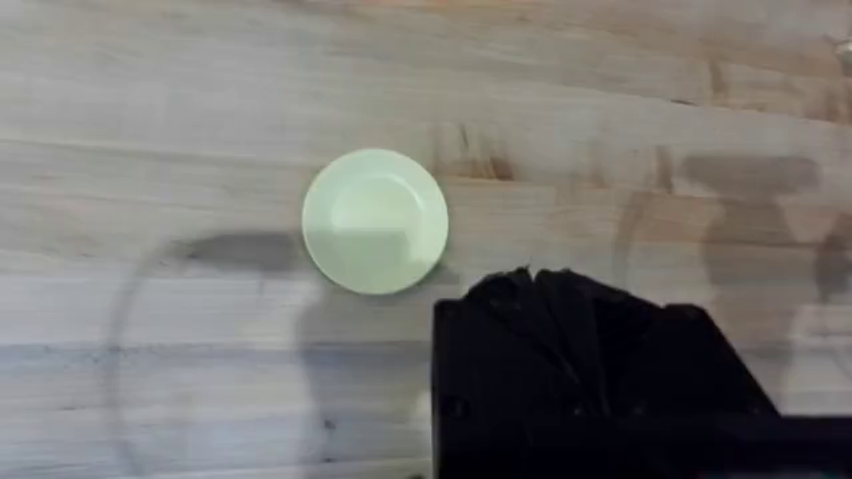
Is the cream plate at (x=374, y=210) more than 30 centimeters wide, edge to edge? no
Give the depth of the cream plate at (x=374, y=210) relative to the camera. 386 millimeters
